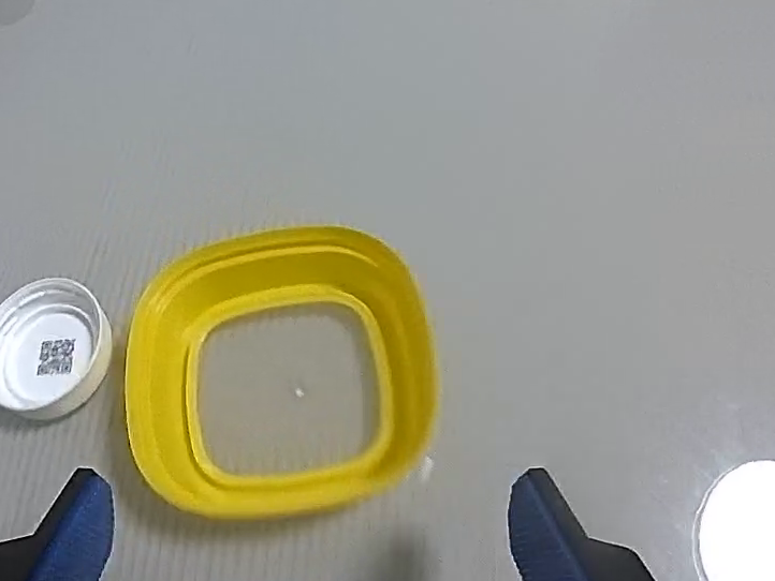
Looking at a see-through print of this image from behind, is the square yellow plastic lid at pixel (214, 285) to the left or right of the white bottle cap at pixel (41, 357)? Left.
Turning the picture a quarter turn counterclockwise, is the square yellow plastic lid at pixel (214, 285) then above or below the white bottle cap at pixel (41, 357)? Above.
